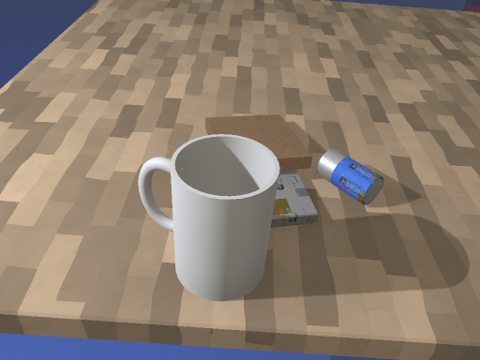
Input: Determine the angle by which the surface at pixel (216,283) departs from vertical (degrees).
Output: 0
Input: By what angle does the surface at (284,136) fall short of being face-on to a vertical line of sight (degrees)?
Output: 8
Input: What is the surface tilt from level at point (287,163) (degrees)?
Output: 81
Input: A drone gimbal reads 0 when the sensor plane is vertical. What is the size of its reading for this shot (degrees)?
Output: 38
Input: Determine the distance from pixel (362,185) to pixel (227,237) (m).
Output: 0.18
